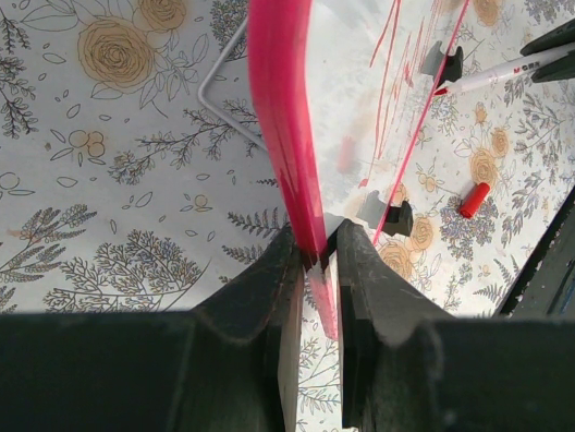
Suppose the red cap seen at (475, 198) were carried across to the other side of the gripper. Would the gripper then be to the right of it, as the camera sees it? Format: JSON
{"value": "yes"}

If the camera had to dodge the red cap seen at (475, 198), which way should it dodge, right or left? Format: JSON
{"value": "left"}

